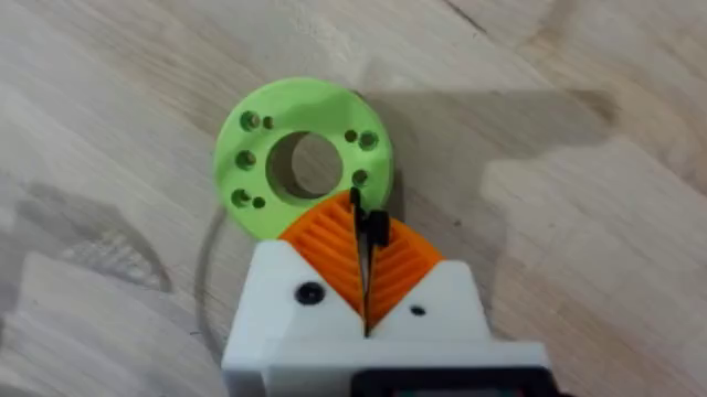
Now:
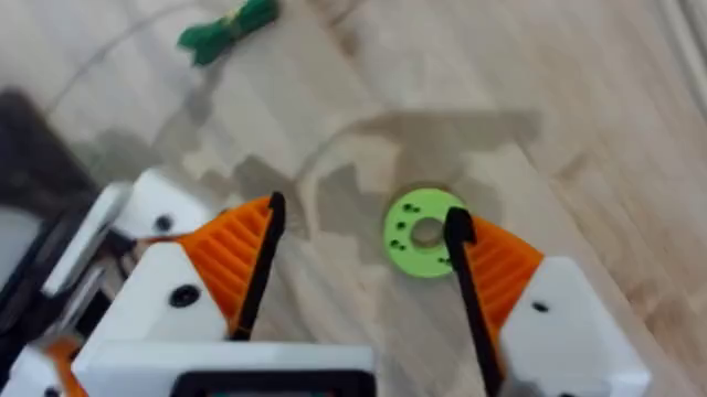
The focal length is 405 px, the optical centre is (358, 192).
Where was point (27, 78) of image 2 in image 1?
out of view
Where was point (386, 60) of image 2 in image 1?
out of view
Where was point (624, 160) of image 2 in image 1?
out of view
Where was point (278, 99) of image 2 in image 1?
[35, 66]
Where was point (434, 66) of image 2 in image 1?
out of view
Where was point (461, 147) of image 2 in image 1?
[355, 45]
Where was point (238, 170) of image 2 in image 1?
[18, 203]
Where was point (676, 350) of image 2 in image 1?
out of view
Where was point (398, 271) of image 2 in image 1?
hidden
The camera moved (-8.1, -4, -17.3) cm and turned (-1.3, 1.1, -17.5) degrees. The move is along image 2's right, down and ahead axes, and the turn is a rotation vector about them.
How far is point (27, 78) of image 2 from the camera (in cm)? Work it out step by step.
In image 1: out of view, so can't triangulate
Depth by eye ≈ 41.7 cm
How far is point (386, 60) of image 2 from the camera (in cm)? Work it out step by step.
In image 1: out of view, so can't triangulate
Depth by eye ≈ 38.7 cm
